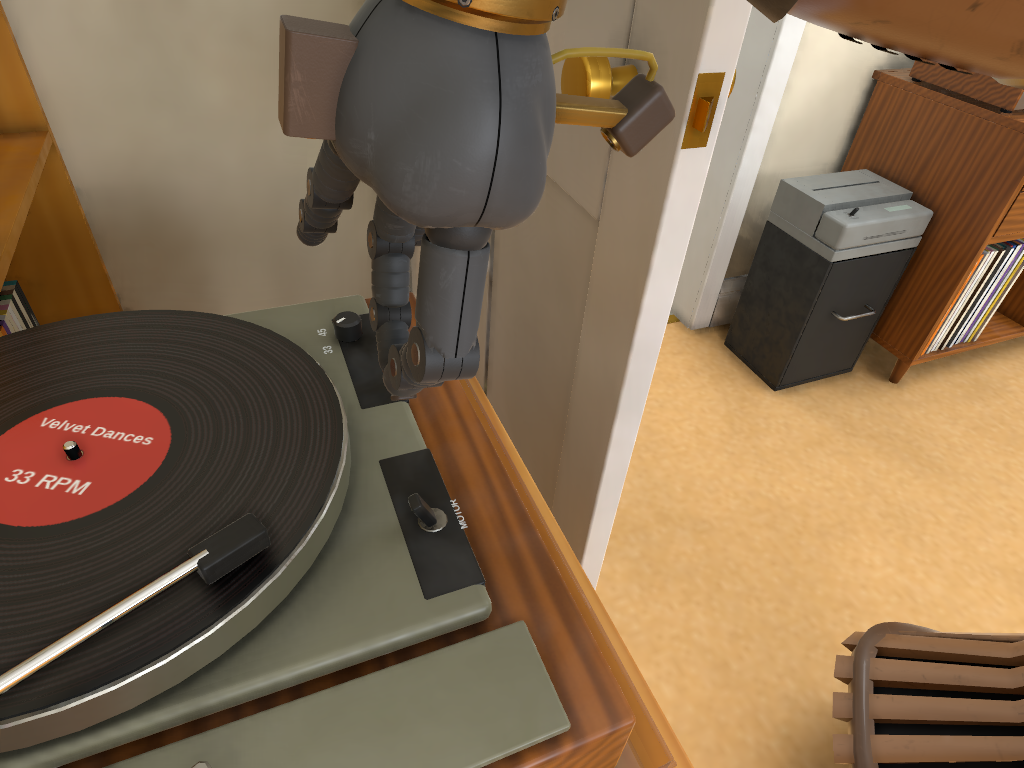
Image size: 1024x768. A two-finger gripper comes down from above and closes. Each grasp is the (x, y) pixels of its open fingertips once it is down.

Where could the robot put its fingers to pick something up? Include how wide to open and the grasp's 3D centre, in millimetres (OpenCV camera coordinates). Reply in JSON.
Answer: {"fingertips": [[420, 543], [427, 499]], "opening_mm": 32, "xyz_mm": [-52, 81, 374]}

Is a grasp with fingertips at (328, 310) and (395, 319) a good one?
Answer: No

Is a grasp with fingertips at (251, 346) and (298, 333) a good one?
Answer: No

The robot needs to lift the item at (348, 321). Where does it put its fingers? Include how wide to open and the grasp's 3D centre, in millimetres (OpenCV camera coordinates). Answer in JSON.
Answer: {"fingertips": [[320, 336], [376, 330]], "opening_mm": 44, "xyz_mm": [-132, -41, 512]}

